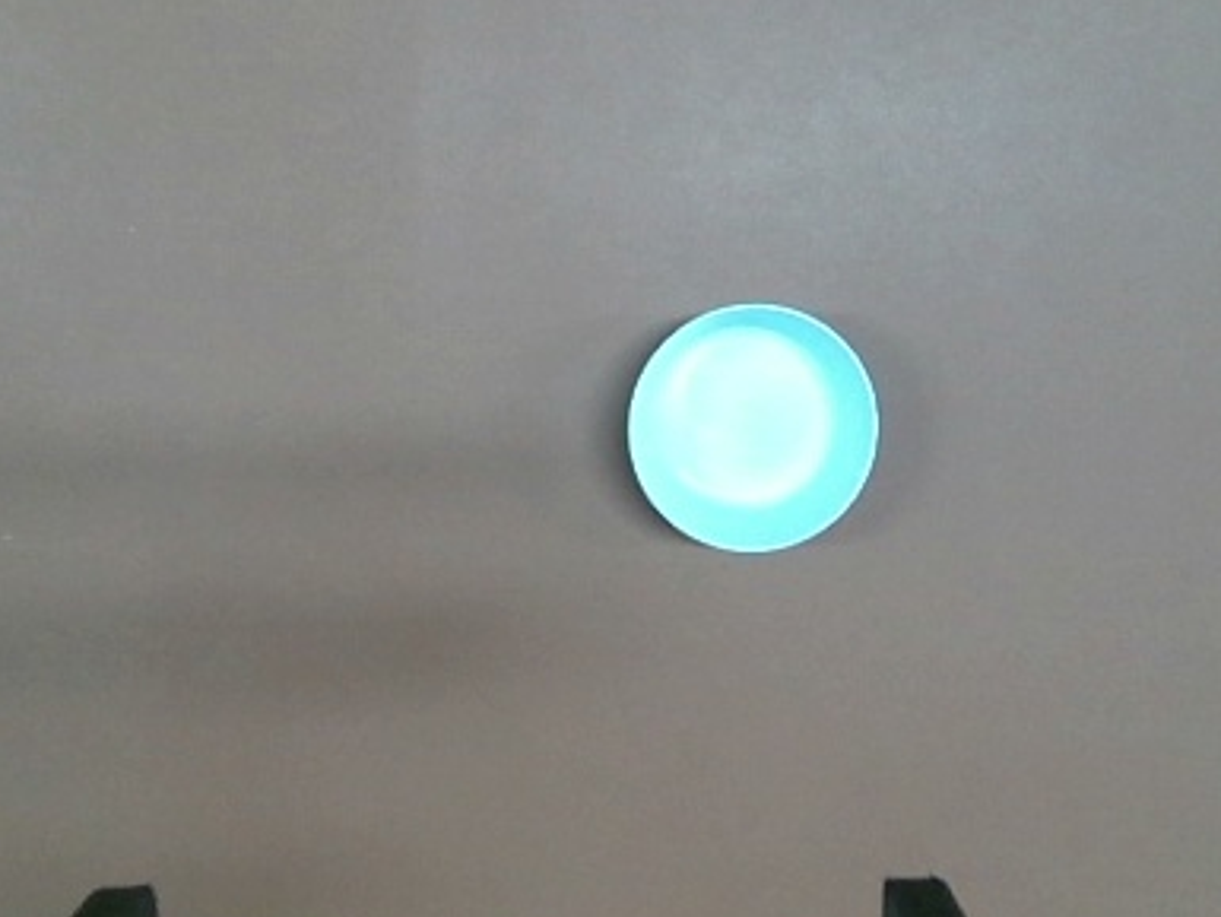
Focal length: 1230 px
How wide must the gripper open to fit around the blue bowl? To grasp the blue bowl, the gripper must open about 12 centimetres.
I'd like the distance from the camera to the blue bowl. In camera coordinates, the blue bowl has a depth of 60 centimetres.
